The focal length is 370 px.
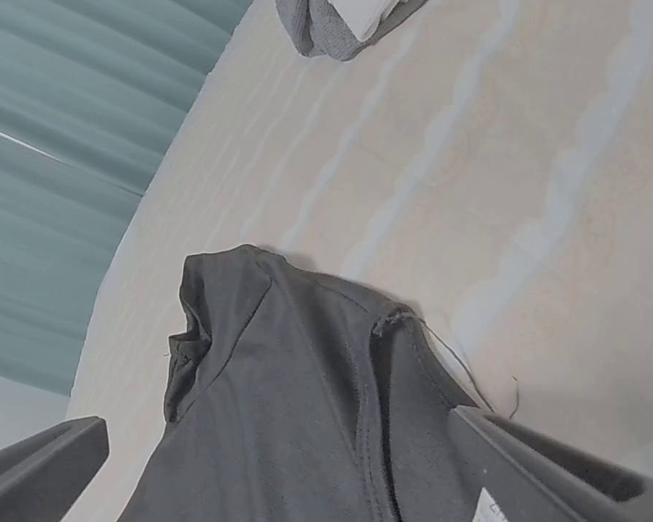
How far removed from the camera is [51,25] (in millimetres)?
1015

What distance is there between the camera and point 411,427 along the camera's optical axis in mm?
142

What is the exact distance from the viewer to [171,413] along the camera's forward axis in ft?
0.98

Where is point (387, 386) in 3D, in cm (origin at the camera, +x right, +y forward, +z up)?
(2.6, 15.6, -5.2)

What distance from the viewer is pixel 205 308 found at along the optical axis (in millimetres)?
333

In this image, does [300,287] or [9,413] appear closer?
[300,287]

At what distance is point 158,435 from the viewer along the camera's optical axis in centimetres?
33.7

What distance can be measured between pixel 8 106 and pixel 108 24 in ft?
1.79

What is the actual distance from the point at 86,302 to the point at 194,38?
143.2 cm

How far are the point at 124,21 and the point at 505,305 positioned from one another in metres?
1.56

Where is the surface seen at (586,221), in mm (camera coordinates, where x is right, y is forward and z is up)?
(90, 117, 12)

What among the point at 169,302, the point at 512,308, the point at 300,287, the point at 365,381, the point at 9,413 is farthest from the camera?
the point at 9,413

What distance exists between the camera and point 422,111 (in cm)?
20.1

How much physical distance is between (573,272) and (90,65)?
161.6 cm

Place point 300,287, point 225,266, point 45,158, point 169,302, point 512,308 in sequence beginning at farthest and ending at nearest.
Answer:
1. point 45,158
2. point 169,302
3. point 225,266
4. point 300,287
5. point 512,308

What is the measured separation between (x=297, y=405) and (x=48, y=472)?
141mm

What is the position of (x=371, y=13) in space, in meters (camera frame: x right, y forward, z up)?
(0.038, 0.240, 0.177)

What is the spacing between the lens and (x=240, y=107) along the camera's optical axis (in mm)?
527

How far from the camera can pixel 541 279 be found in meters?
0.12

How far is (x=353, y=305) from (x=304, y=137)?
7.21 inches

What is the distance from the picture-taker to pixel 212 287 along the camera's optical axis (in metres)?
0.34

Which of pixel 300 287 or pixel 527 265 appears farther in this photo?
pixel 300 287

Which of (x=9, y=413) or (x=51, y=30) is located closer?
(x=51, y=30)
